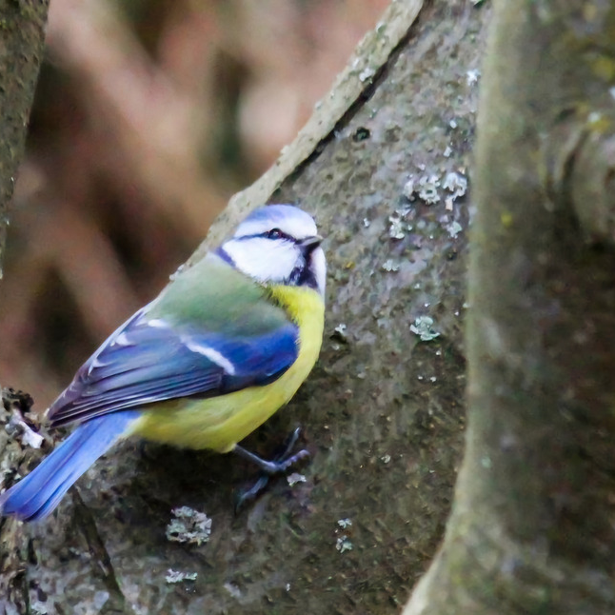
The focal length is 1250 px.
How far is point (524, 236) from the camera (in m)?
0.181
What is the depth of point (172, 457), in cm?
29.7
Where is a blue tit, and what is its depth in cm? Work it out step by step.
Pixel: (196, 357)
Endpoints: (4, 512), (320, 251)
Size in pixels = sqrt((320 - 4)^2 + (512 - 251)^2) = 410 px
True size: about 10.7 cm
Distance = focal length * true size / size in pixels = 1250 * 10.7 / 410 = 32.6 cm
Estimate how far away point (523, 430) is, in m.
0.186
